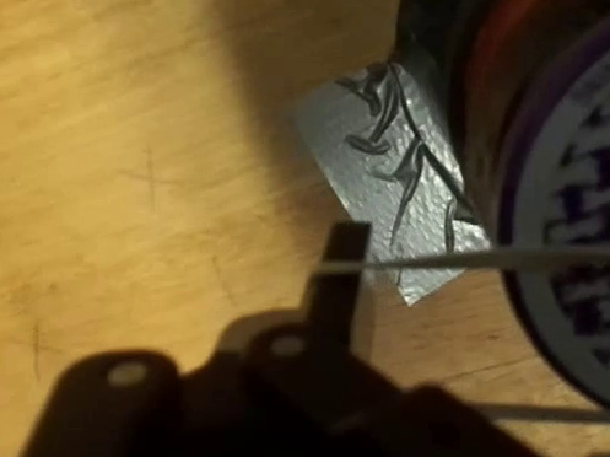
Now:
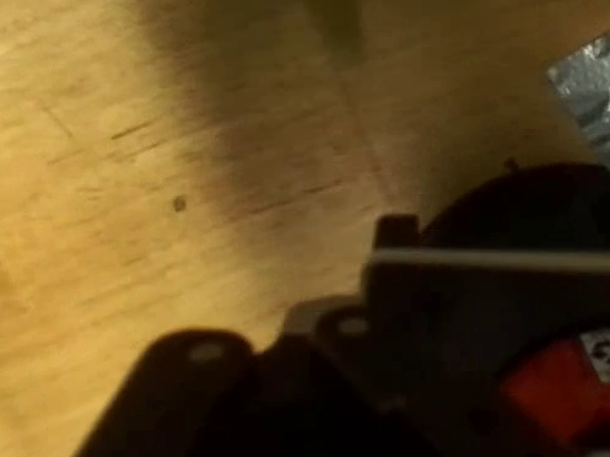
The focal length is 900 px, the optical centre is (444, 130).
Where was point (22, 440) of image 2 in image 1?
[24, 145]
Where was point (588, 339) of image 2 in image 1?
moved
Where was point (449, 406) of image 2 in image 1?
on the gripper
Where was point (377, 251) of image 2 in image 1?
on the gripper
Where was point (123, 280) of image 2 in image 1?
out of view
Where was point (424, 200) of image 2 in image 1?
out of view
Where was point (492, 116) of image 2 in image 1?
out of view
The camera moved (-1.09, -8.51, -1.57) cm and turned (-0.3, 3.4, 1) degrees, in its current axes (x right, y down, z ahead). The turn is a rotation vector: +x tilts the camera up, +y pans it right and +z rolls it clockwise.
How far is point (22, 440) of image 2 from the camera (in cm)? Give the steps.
Same point in image 1: (24, 145)
Lens distortion: small
Without the rotation = (24, 145) rotated by (0.3, -3.4, -1) degrees = (-43, 149)
Shift in y = 149 − 440 = -291 px
Pixels from centre = 149 − 130 = 19 px
Depth = (focal length × move down − pixels from centre × move ahead) / shift = (900 × (-8.51) − 19 × (-1.57)) / (-291) = (-7659 − (-29.83)) / (-291) = -7629.17 / (-291) = 26.2 cm
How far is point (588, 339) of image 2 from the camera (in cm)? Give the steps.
Same point in image 1: it moved, so can't triangulate
Depth ≈ 18.5 cm
